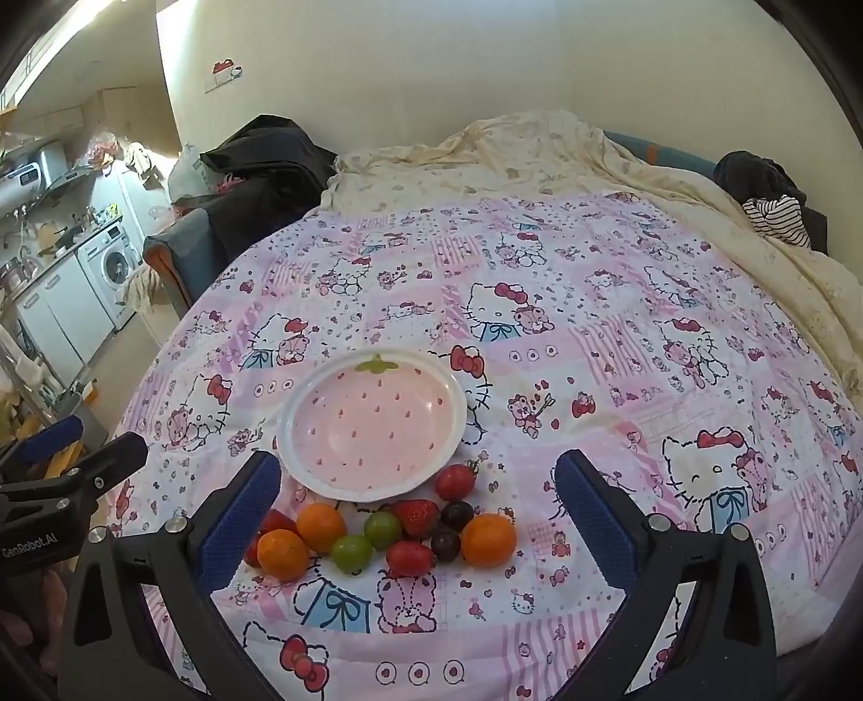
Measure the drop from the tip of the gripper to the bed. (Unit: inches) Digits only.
5.8

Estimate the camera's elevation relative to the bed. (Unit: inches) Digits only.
10.3

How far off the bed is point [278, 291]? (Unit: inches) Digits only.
0.8

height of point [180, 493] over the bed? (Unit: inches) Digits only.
0.7

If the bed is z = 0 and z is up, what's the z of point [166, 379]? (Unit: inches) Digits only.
1.4

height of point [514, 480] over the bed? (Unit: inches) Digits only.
0.0

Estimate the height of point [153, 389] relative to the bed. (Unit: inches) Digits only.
1.5

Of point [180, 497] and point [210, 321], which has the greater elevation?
point [210, 321]

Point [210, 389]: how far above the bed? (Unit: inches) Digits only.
0.8

